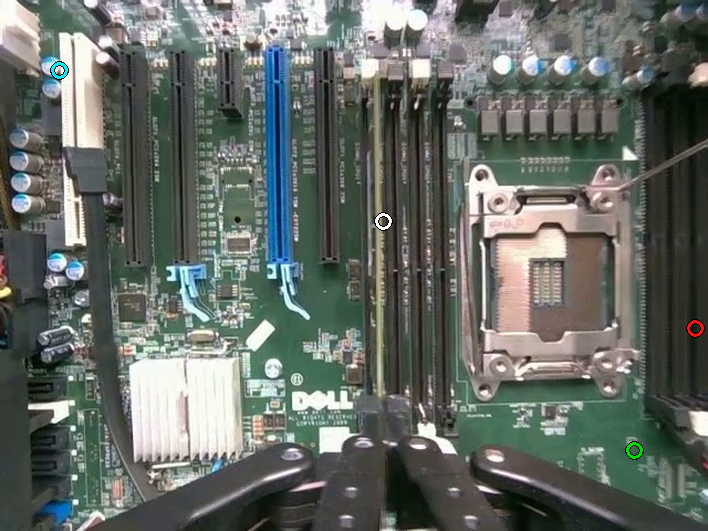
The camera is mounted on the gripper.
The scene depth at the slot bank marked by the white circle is 7.5 inches.
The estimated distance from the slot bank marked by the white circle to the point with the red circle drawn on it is 5.8 inches.
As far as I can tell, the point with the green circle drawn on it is 7.8 inches from the camera.
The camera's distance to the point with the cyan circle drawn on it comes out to 7.1 inches.
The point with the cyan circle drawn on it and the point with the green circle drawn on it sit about 11.9 inches from each other.
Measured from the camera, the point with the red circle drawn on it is 7.6 inches away.
